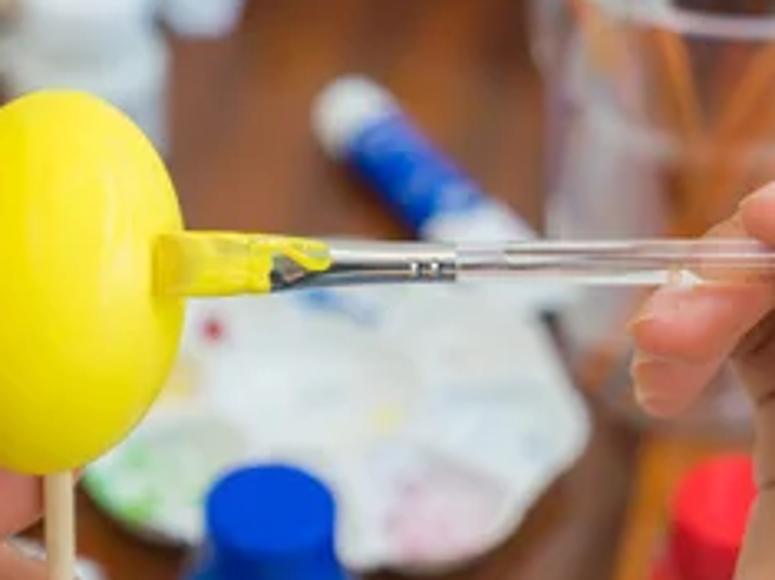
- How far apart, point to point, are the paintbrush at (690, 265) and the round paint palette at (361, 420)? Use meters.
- 0.204 m
